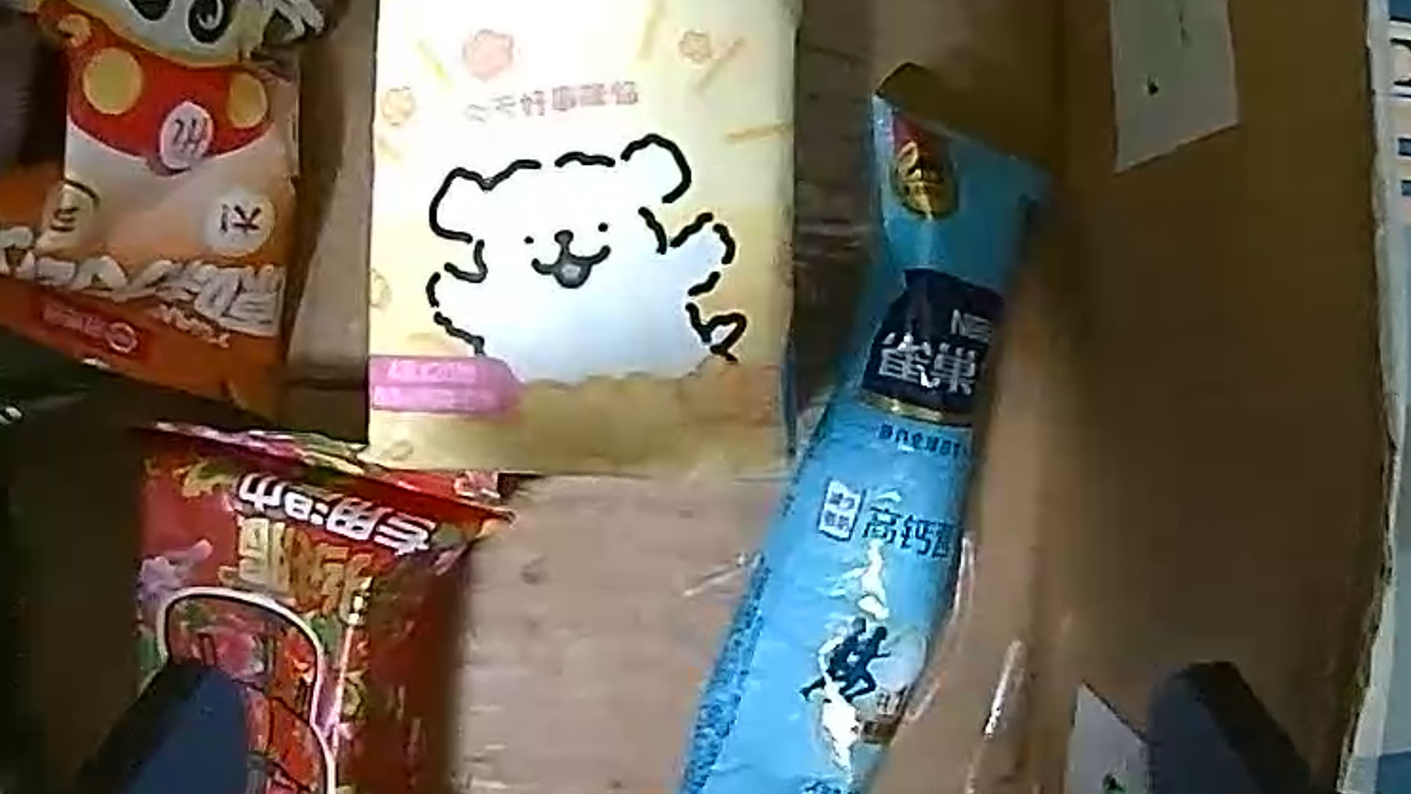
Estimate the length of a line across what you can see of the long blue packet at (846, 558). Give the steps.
True span ≈ 3.1 cm
Edge pixels: (767, 535), (953, 589)
Apparent span = √((953 − 767)² + (589 − 535)²) = 194 px
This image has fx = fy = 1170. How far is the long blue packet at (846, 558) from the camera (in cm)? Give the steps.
Depth = focal length × true span ÷ apparent span = 1170 × 3.1 ÷ 194 = 18.7 cm
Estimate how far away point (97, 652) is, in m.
0.212
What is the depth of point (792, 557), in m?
0.182
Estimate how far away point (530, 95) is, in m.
0.158
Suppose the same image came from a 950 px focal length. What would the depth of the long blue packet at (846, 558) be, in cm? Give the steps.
Depth = focal length × true span ÷ apparent span = 950 × 3.1 ÷ 194 = 15.2 cm
